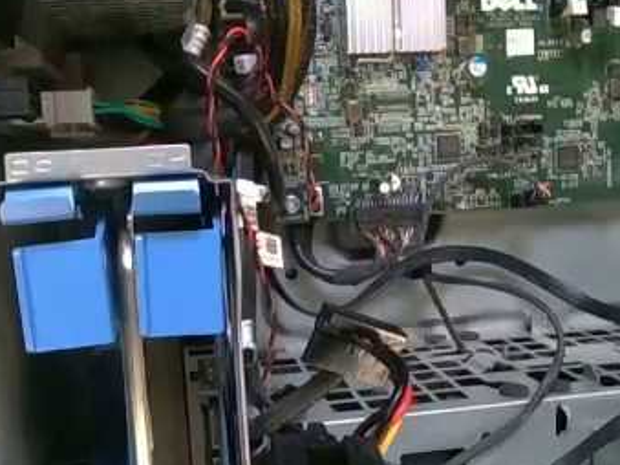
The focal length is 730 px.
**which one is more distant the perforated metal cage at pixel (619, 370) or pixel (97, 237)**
perforated metal cage at pixel (619, 370)

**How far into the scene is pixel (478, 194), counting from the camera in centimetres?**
33.4

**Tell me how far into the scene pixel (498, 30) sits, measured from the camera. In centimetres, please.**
32.8

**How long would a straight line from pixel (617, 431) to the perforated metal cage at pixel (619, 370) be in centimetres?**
5.0

